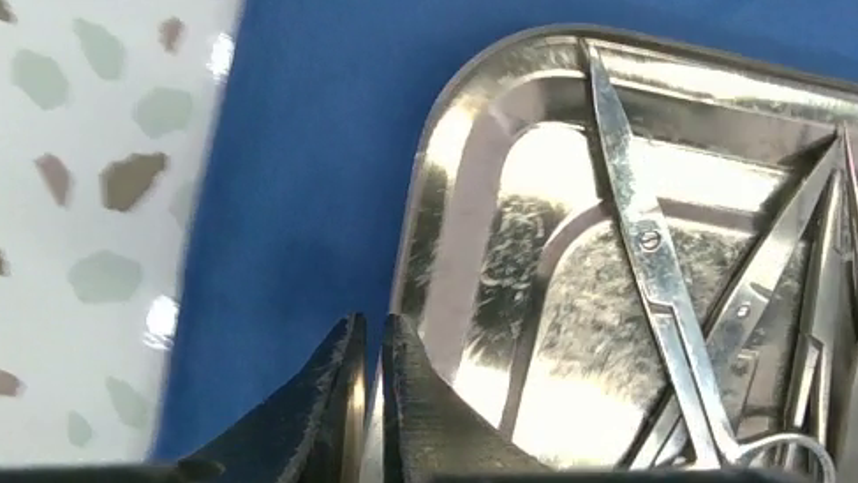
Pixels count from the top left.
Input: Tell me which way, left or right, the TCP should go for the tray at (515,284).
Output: right
